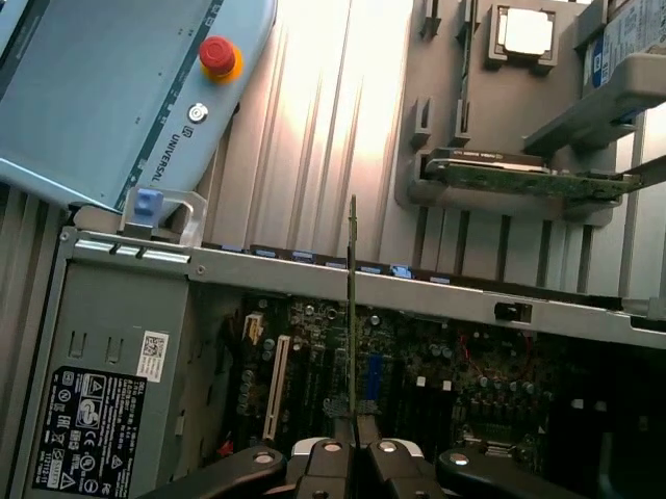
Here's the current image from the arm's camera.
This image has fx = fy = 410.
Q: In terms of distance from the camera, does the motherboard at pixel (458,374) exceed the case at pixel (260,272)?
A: Yes
